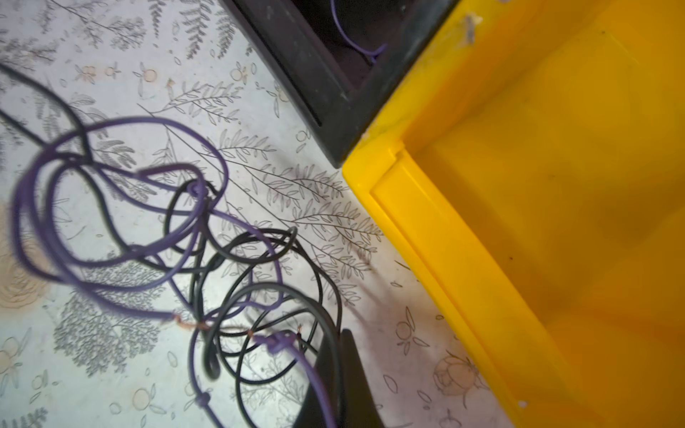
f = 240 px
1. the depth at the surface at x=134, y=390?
The depth is 121 millimetres.
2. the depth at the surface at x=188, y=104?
The depth is 146 millimetres.
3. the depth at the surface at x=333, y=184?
The depth is 133 millimetres.
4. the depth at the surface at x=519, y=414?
The depth is 82 millimetres.
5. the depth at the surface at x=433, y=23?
The depth is 61 millimetres.
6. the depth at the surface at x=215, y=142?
The depth is 141 millimetres.
